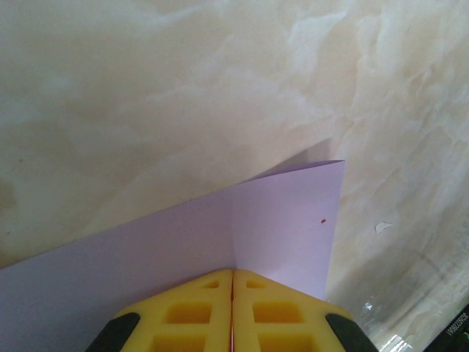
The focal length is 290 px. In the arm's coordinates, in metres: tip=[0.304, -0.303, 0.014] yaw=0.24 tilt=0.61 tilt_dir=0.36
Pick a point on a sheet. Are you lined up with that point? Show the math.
Sheet: pixel (278, 221)
Where the gripper would land if it went straight down: (231, 283)
Error right in the picture ≈ 0.018 m
Error up in the picture ≈ 0.018 m
Picture right, in the arm's axes = (cos(yaw), sin(yaw)) = (cos(0.24), sin(0.24)) = (0.971, 0.238)
Picture up, in the arm's axes = (-sin(yaw), cos(yaw)) = (-0.238, 0.971)
Move = error right · picture right + error up · picture up = 0.018 · (0.971, 0.238) + 0.018 · (-0.238, 0.971) = (0.013, 0.022) m
New position = tip + move = (0.304, -0.303) + (0.013, 0.022) = (0.317, -0.281) m
Distance to move = √(0.013² + 0.022²) = 0.026 m
Lined up (within 0.02 m)? 0.026 ≥ 0.02, so no
